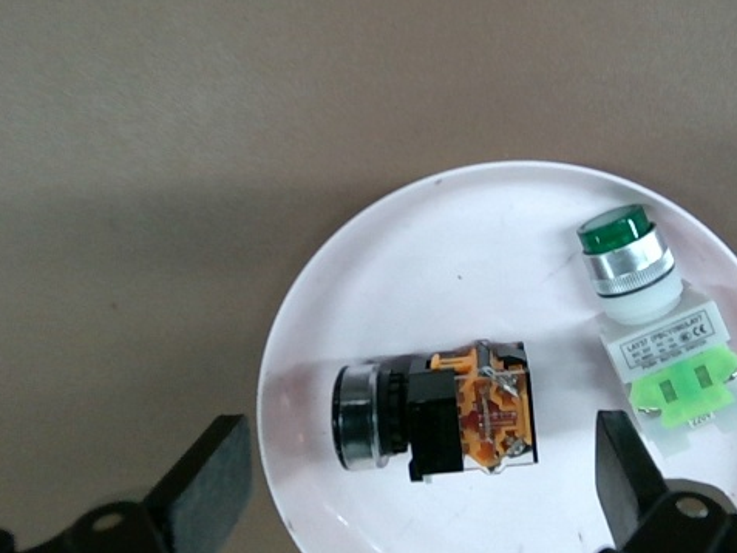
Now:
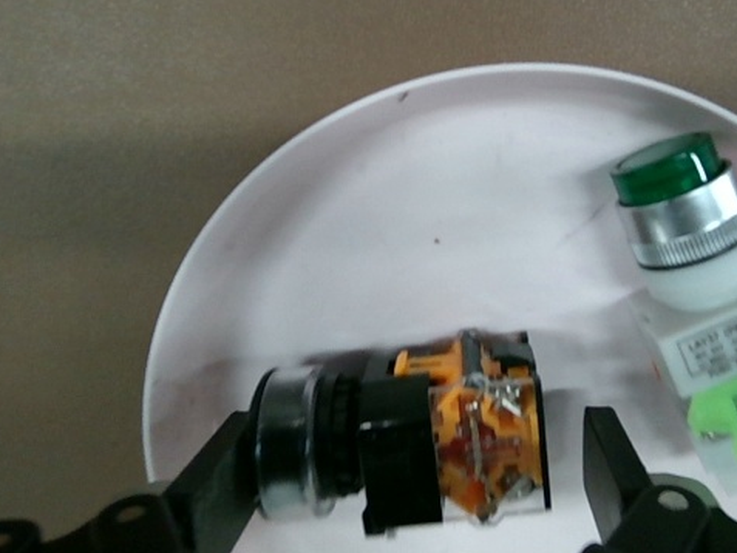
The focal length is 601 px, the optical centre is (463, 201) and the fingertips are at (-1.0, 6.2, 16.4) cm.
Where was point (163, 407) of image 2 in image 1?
[270, 392]
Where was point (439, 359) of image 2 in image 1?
[461, 359]
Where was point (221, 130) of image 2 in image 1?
[310, 197]
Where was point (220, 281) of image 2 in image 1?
[311, 305]
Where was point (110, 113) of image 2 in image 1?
[228, 179]
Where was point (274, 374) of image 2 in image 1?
[347, 369]
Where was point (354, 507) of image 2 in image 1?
[403, 460]
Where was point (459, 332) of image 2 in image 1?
[475, 342]
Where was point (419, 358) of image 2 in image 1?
[447, 358]
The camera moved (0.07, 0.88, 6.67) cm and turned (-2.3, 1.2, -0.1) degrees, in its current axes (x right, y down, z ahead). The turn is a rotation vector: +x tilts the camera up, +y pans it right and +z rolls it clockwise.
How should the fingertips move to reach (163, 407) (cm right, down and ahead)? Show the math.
Same point in image 1: (270, 392)
Lens distortion: small
Without the rotation = (270, 392) rotated by (2.3, -1.2, 0.1) degrees = (258, 367)
Disparity in x = 258 - 163 = 95 px
Pixels from centre = 258 - 463 = -205 px
Depth = (focal length * move right - pixels from centre * move ahead) / disparity = (601 * 0.07 - (-205) * 6.67) / 95 = (42.07 - (-1367.35)) / 95 = 1409.42 / 95 = 14.8 cm
Right of the camera = (x - centre x) * depth / focal length = (163 - 463) * 14.8 / 601 = -7.4 cm
Down from the camera = (y - centre y) * depth / focal length = (407 - 201) * 14.8 / 601 = 5.1 cm
From the fingertips = (right, down, depth) - fingertips = (-7.4, 5.1, 14.8) - (-1.0, 6.2, 16.4) = (-6.4, -1.1, -1.6) cm
Between the fingers? no
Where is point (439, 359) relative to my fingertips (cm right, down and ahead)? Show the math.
Same point in image 1: (461, 359)
Lens distortion: small, but the parallax is too slight for a reliable depth
Depth: about 14.7 cm
Right of the camera = (x - centre x) * depth / focal length = (439 - 463) * 14.7 / 601 = -0.6 cm
Down from the camera = (y - centre y) * depth / focal length = (359 - 201) * 14.7 / 601 = 3.9 cm
From the fingertips = (right, down, depth) - fingertips = (-0.6, 3.9, 14.7) - (-1.0, 6.2, 16.4) = (0.4, -2.3, -1.7) cm
Between the fingers? no
